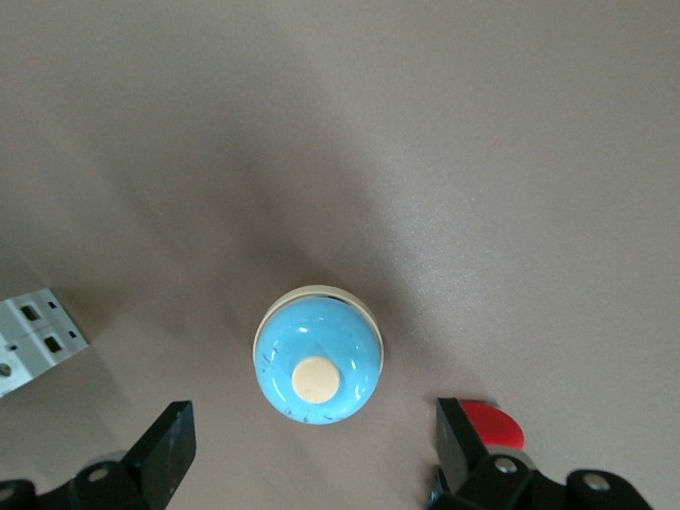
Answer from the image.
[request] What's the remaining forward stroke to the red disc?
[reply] 2.5 centimeters
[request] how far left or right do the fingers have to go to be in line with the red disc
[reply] right: 8.4 centimeters
